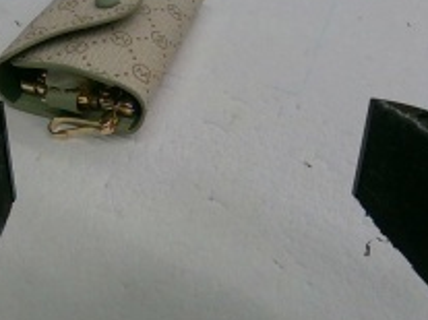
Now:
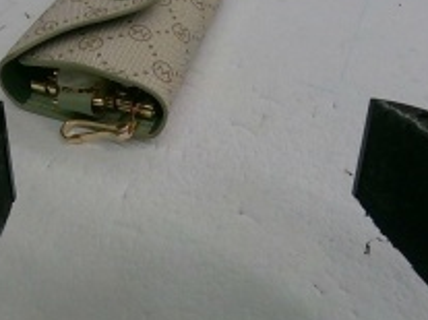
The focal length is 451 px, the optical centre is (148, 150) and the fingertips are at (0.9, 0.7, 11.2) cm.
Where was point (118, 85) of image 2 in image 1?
[101, 85]
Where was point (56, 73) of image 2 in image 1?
[45, 74]
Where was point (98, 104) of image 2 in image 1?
[82, 102]
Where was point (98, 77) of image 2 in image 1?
[83, 77]
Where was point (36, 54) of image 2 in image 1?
[27, 57]
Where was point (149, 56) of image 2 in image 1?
[130, 60]
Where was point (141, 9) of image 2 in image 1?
[123, 17]
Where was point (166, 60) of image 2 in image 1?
[145, 64]
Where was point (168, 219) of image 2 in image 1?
[145, 205]
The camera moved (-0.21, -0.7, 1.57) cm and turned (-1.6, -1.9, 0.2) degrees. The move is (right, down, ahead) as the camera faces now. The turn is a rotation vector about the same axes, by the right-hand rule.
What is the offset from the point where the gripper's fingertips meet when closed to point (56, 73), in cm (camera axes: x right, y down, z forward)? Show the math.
Match in image 1: (45, 74)
Lens distortion: small
With the camera's turn undone = (45, 74) rotated by (1.6, 1.9, -0.2) degrees = (60, 62)
Shift in y = 62 - 73 = -11 px
Pixels from centre = 62 - 150 = -88 px
Depth = (focal length * move down - pixels from centre * move ahead) / shift = (451 * (-0.7) - (-88) * 1.57) / (-11) = (-315.7 - (-138.16)) / (-11) = -177.54 / (-11) = 16.1 cm
Right of the camera = (x - centre x) * depth / focal length = (56 - 148) * 16.1 / 451 = -3.3 cm
Down from the camera = (y - centre y) * depth / focal length = (73 - 150) * 16.1 / 451 = -2.7 cm
From the fingertips = (right, down, depth) - fingertips = (-3.3, -2.7, 16.1) - (0.9, 0.7, 11.2) = (-4.2, -3.4, 4.9) cm
Is that point where the fingertips would close? no
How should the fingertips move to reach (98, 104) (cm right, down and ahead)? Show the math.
Match in image 1: (82, 102)
Lens distortion: small
With the camera's turn undone = (82, 102) rotated by (1.6, 1.9, -0.2) degrees = (97, 90)
Shift in y = 90 - 104 = -14 px
Pixels from centre = 90 - 150 = -60 px
Depth = (focal length * move down - pixels from centre * move ahead) / shift = (451 * (-0.7) - (-60) * 1.57) / (-14) = (-315.7 - (-94.2)) / (-14) = -221.5 / (-14) = 15.8 cm
Right of the camera = (x - centre x) * depth / focal length = (98 - 148) * 15.8 / 451 = -1.8 cm
Down from the camera = (y - centre y) * depth / focal length = (104 - 150) * 15.8 / 451 = -1.6 cm
From the fingertips = (right, down, depth) - fingertips = (-1.8, -1.6, 15.8) - (0.9, 0.7, 11.2) = (-2.7, -2.3, 4.6) cm
Is that point where the fingertips would close? no
